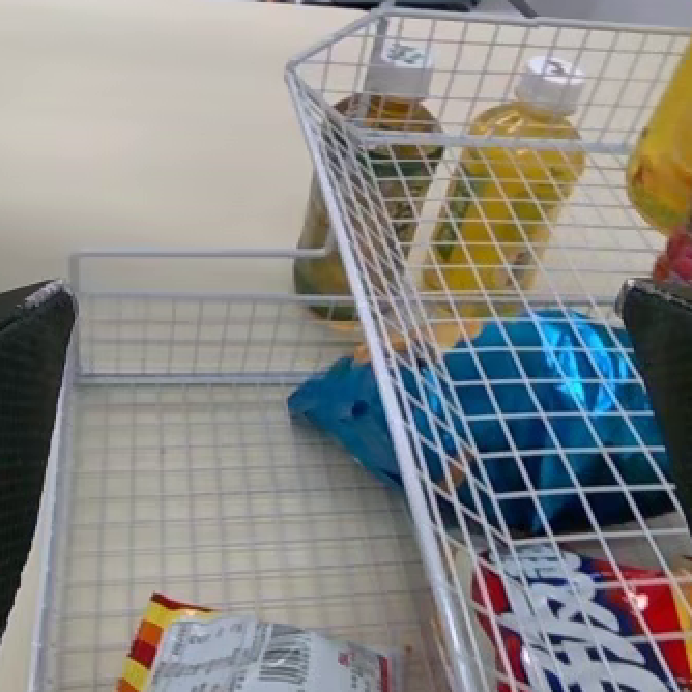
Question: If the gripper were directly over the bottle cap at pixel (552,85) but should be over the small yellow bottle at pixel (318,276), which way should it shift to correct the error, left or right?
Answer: left

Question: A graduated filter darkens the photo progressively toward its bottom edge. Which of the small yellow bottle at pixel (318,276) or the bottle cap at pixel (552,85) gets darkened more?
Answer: the small yellow bottle

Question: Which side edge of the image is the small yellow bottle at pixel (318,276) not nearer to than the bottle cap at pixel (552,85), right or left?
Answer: right

